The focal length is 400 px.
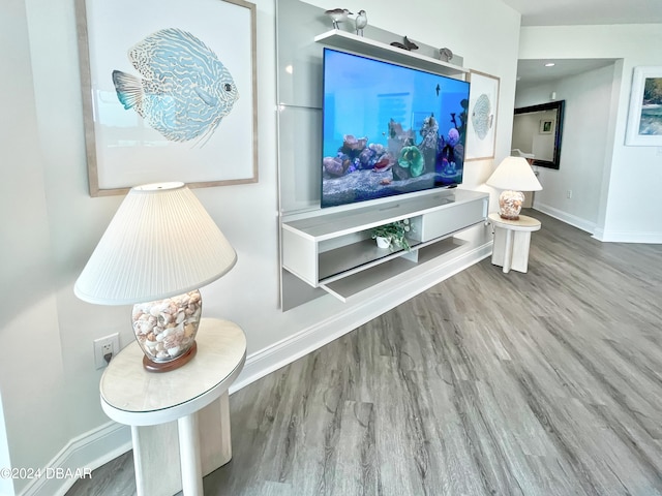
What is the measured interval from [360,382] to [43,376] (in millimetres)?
1402

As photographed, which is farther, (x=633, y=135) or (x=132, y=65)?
(x=633, y=135)

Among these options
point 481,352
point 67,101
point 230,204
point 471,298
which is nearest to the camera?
point 67,101

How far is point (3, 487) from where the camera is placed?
126 centimetres

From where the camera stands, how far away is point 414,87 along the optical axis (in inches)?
101

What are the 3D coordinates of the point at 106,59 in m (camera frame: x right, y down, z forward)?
(-0.77, -0.65, 1.36)

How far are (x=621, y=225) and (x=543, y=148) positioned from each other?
83.3 inches

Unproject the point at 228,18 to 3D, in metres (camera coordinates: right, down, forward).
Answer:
(-0.43, -0.97, 1.68)

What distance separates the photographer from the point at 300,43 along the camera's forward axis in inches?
78.0

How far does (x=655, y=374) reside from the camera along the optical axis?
221 cm

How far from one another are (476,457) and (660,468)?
72cm

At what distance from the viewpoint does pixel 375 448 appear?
1.68 meters

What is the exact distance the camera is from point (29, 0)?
1.20 m

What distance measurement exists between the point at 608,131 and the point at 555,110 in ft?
4.42

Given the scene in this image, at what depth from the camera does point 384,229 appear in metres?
2.48

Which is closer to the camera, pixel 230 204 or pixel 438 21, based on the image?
pixel 230 204

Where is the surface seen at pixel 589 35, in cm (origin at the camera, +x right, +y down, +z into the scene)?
(295, -243, 454)

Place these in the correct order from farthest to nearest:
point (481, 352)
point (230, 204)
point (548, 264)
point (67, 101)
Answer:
point (548, 264) > point (481, 352) > point (230, 204) > point (67, 101)

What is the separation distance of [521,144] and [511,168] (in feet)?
14.2

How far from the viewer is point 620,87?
185 inches

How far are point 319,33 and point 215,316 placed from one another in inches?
60.5

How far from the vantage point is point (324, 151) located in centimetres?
210
